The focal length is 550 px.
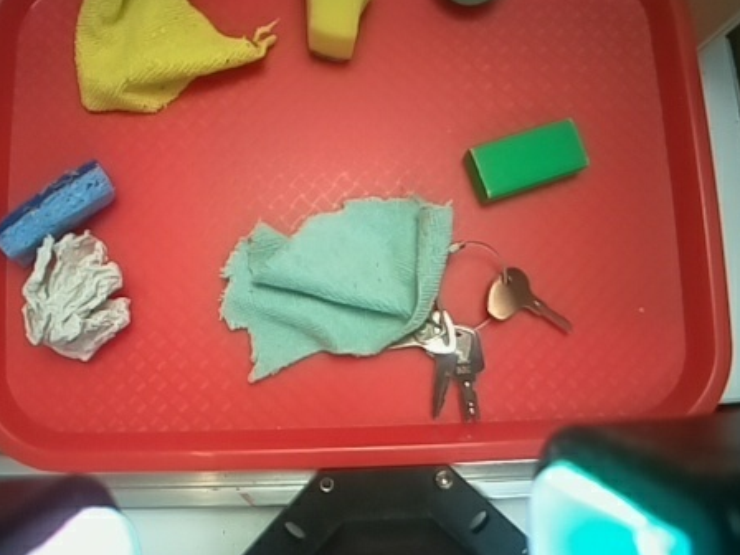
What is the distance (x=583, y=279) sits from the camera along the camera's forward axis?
29.6 cm

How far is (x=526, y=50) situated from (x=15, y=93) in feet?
0.94

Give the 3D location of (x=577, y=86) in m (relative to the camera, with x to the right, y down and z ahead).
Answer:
(0.116, -0.107, 0.313)

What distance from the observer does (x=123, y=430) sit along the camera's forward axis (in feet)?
0.88

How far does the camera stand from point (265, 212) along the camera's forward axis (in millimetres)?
290

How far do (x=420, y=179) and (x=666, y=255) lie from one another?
0.14 m

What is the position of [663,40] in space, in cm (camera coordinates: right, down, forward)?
(16.7, -13.5, 31.3)

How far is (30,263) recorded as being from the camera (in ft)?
0.90

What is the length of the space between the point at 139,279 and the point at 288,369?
9.1 centimetres

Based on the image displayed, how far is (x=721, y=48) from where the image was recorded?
0.33 metres

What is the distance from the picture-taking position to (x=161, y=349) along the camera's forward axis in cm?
27.5

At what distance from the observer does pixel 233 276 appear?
276 millimetres

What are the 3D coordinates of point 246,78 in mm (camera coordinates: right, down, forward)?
(-67, -109, 300)

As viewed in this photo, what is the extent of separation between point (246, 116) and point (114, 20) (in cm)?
8.2

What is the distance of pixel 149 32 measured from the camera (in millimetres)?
272

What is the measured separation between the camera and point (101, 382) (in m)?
0.27

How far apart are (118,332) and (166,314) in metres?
0.03

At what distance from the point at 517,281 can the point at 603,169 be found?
82mm
